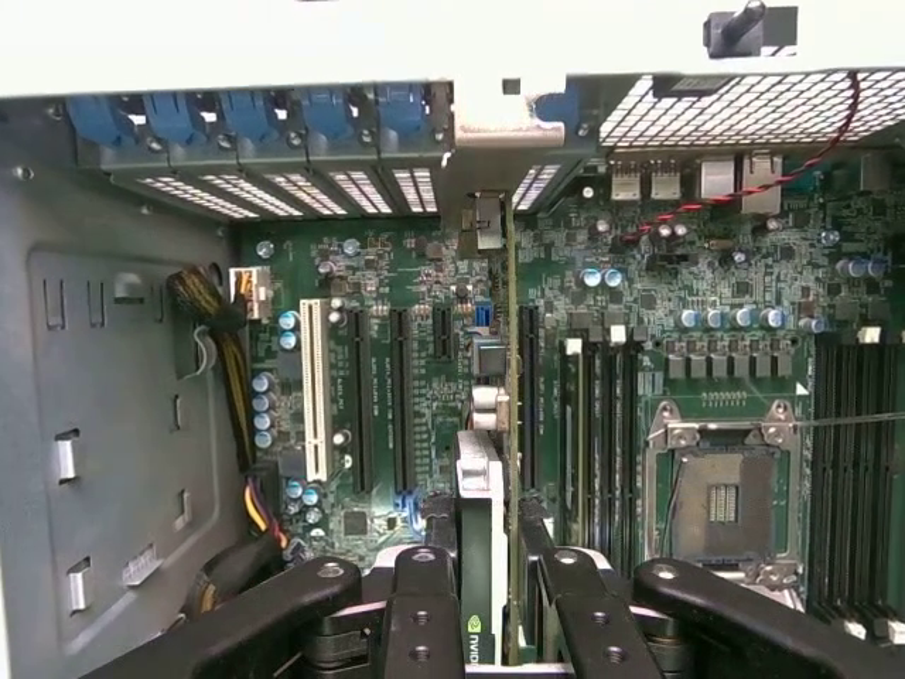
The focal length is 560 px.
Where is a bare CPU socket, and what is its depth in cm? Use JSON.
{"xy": [721, 497], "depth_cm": 27.3}
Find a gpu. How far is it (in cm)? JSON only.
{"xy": [484, 497], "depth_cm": 13.2}
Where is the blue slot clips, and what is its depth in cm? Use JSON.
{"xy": [256, 120], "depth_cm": 14.7}
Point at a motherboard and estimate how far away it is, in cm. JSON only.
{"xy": [707, 368], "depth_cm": 26.7}
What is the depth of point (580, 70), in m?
0.116
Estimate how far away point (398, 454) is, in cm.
27.3
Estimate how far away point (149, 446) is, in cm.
19.8
